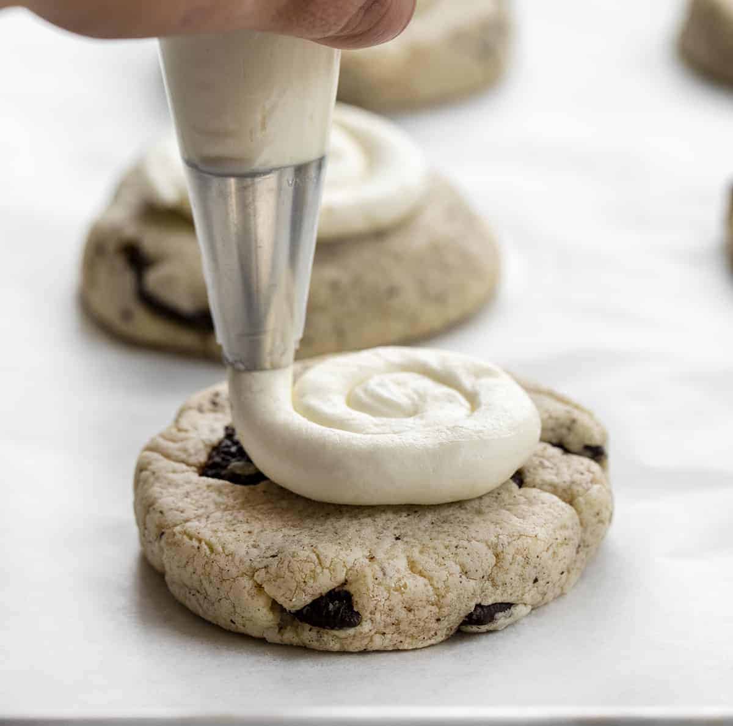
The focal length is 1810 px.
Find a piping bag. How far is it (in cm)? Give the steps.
Location: (253, 177)
Edge pixels: (245, 30), (262, 368)
Size in the image = √((262 - 245)² + (368 - 30)²) = 338 px
Real size ≈ 5.4 cm
Distance = focal length · real size / size in the image = 1810 · 5.4 / 338 = 28.9 cm
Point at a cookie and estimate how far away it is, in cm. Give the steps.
Location: (366, 549)
Edge pixels: (142, 538), (600, 538)
Size in the image = 600 - 142 = 458 px
Real size ≈ 8.0 cm
Distance = focal length · real size / size in the image = 1810 · 8.0 / 458 = 31.6 cm
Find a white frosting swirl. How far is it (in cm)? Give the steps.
Location: (385, 426)
Edge pixels: (236, 425), (539, 429)
Size in the image = √((539 - 236)² + (429 - 425)²) = 303 px
Real size ≈ 5.4 cm
Distance = focal length · real size / size in the image = 1810 · 5.4 / 303 = 32.3 cm
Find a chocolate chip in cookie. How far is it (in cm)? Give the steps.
Location: (156, 301)
Edge pixels: (121, 252), (209, 331)
Size in the image = √((209 - 121)² + (331 - 252)²) = 118 px
Real size ≈ 2.8 cm
Distance = focal length · real size / size in the image = 1810 · 2.8 / 118 = 42.9 cm
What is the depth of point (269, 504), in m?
0.32
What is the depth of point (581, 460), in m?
0.34
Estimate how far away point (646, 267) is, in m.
0.46
